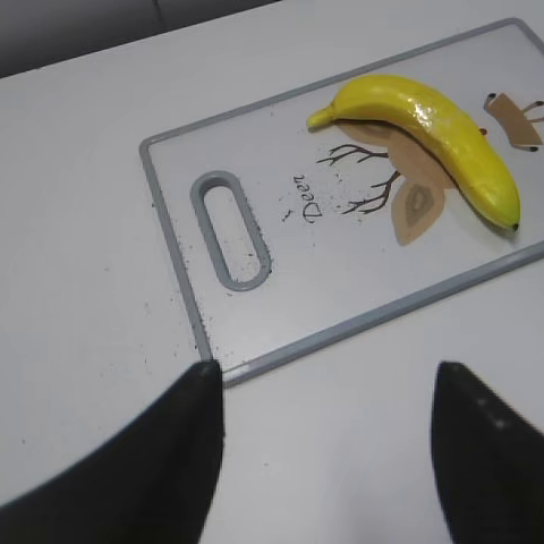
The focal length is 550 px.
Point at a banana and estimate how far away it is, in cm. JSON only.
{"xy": [404, 102], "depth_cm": 41.7}
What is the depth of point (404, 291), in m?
0.383
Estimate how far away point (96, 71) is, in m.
0.518
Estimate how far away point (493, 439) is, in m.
0.087
